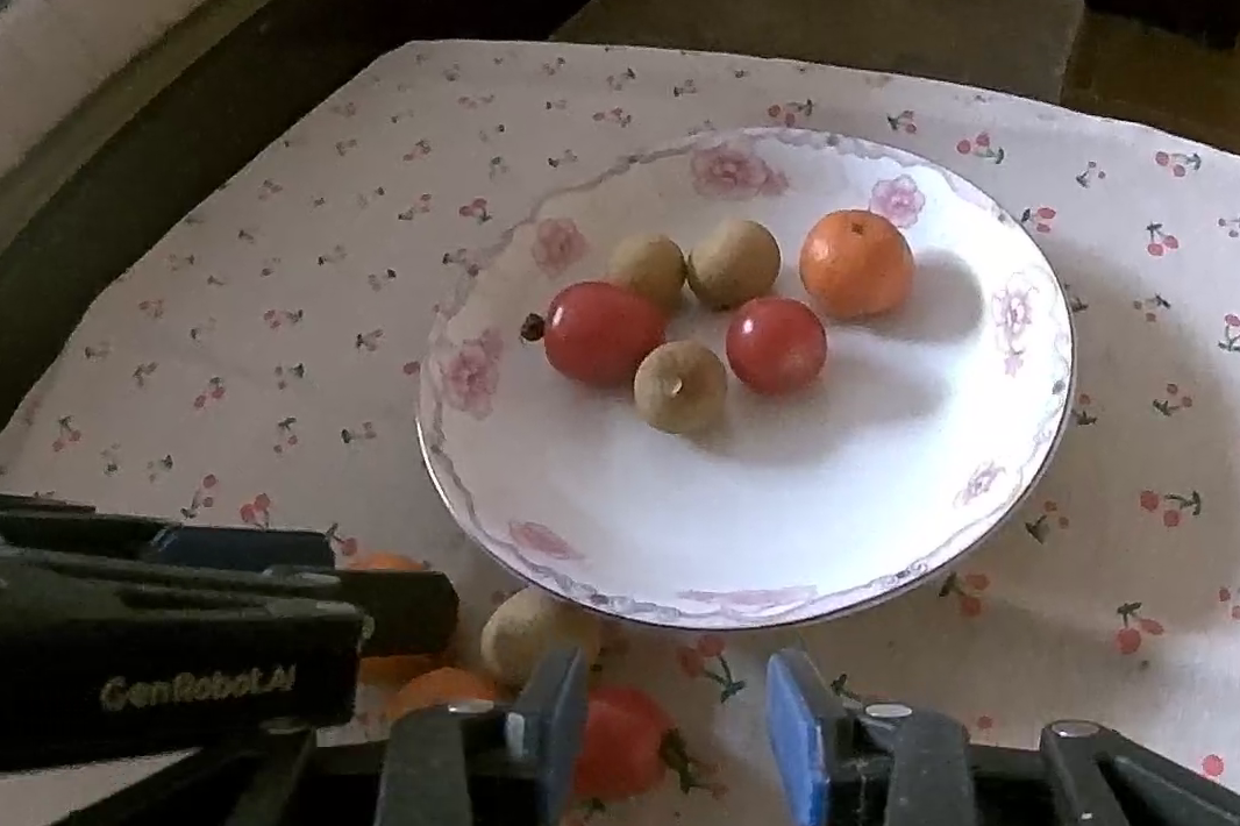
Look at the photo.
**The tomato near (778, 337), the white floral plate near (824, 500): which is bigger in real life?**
The white floral plate

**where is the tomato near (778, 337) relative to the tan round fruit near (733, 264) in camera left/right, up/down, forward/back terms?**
11 millimeters to the right / 26 millimeters down / 23 millimeters back

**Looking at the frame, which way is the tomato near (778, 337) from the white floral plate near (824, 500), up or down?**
Up

